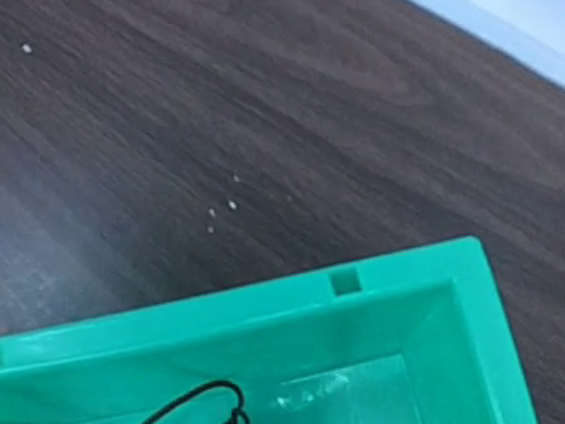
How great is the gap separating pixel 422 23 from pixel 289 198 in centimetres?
11.6

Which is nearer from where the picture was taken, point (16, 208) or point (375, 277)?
point (375, 277)

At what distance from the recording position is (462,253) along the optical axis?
0.135 meters

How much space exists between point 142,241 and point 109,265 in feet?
0.053

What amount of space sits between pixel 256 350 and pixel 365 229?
3.53 inches

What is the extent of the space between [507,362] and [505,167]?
132 millimetres

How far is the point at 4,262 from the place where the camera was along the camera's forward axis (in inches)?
8.82

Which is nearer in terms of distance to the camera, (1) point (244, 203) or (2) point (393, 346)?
(2) point (393, 346)

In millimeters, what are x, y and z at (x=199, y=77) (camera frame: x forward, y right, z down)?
(260, -38, -61)

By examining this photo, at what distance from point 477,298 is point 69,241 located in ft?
0.536

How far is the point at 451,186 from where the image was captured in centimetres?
23.3

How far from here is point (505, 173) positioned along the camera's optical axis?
0.770ft

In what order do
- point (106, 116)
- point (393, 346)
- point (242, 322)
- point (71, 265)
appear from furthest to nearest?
point (106, 116), point (71, 265), point (393, 346), point (242, 322)

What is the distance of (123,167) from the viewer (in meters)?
0.241

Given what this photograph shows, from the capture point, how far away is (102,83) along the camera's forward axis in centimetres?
26.0

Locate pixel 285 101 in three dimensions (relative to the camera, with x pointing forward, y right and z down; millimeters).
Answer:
(252, 1, -48)

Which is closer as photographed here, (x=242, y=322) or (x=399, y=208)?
(x=242, y=322)

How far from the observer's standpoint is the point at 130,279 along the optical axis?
8.64 inches

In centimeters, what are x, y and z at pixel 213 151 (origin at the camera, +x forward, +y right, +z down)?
(24.2, -2.9, -2.5)

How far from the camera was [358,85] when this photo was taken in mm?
255

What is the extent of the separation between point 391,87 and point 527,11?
0.298 feet

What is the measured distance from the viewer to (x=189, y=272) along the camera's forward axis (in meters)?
0.220

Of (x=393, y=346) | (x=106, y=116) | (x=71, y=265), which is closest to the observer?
(x=393, y=346)
